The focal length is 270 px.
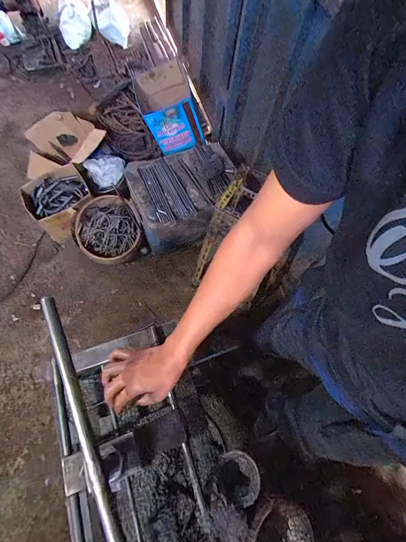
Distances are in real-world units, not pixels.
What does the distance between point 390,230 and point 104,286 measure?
4.306 feet

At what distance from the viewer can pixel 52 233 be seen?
4.553ft

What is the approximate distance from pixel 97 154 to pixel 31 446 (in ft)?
4.688

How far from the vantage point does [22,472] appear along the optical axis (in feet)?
3.386

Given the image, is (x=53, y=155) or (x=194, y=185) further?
(x=53, y=155)

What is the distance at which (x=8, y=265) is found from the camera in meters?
1.444

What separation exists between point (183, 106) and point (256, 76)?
374 millimetres

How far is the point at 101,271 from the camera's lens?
4.453ft

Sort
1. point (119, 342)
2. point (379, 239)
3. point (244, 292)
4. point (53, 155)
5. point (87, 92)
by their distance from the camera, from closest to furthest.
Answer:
point (379, 239)
point (244, 292)
point (119, 342)
point (53, 155)
point (87, 92)

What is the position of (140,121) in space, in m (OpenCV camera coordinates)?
(-0.374, -0.903, 1.650)

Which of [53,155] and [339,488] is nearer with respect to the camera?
[339,488]

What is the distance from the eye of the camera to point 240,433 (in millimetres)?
1097

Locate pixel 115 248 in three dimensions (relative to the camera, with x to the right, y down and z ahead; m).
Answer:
(-0.424, -0.108, 1.328)

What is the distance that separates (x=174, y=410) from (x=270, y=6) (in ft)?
4.641

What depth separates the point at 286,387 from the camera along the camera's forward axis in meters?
1.178

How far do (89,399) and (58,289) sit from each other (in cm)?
89.3

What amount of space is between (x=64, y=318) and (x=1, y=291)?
0.386 meters

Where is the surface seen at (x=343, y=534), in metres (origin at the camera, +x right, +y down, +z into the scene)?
(0.549, 1.025, 1.065)

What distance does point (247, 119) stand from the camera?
1396mm

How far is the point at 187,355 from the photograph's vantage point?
0.436 metres

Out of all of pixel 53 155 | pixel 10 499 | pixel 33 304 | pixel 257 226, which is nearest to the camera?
pixel 257 226

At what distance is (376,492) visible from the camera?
106.9 centimetres

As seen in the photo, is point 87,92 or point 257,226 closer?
point 257,226
